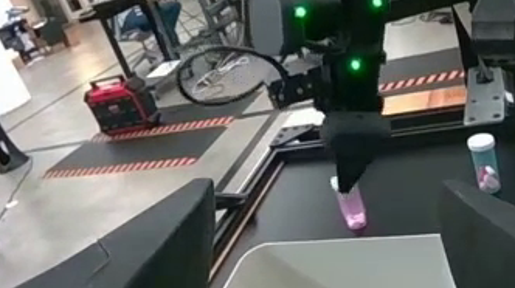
The width across the red generator works out to 47 centimeters.
The distance between the camera and the white cap seen at (481, 141) comes out to 54 centimeters.
